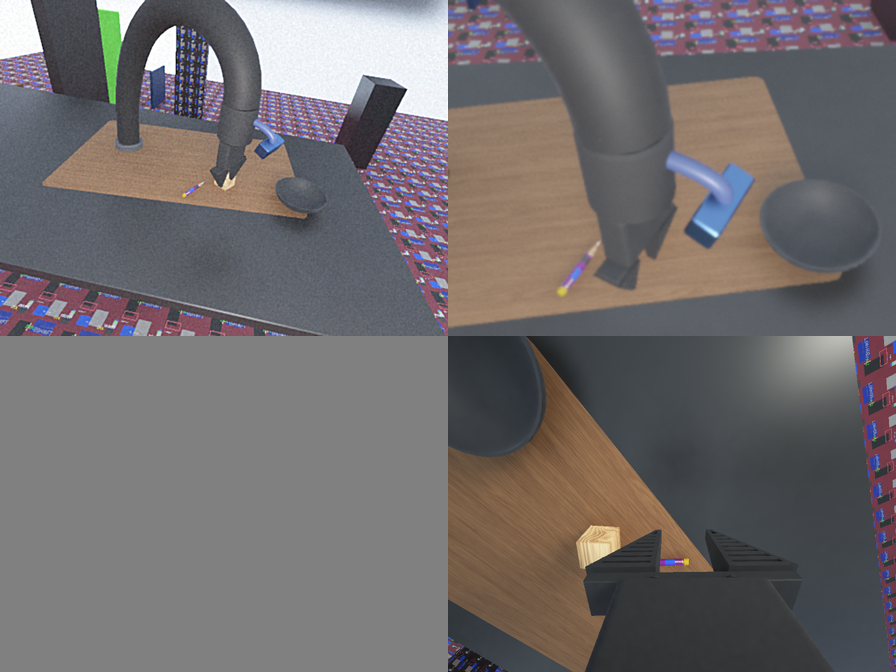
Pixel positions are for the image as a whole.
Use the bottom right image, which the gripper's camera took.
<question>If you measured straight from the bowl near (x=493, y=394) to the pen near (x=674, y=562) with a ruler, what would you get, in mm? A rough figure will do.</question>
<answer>About 297 millimeters.</answer>
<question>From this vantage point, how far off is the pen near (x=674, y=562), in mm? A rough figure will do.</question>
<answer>About 262 millimeters.</answer>
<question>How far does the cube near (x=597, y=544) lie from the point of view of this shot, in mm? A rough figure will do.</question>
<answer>About 210 millimeters.</answer>
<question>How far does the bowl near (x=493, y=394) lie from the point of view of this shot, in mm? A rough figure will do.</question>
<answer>About 181 millimeters.</answer>
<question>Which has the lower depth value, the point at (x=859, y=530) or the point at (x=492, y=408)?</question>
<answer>The point at (x=492, y=408).</answer>
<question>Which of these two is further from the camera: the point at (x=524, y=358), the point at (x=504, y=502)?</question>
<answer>The point at (x=504, y=502).</answer>
